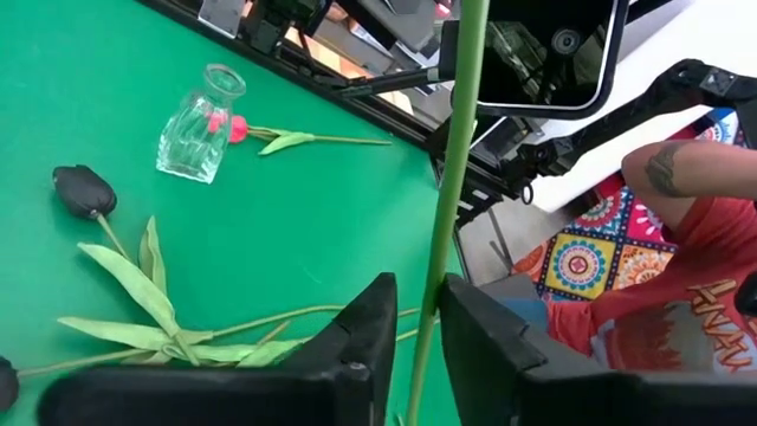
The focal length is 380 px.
(1) If the dark tulip at (85, 191) were slid sideways to the farther side edge of the photo, which edge would it reach, right or left?
Solution: right
(2) Right or left: which direction should I push the stem at (101, 218) to close its gap with the photo's centre line?
Solution: right
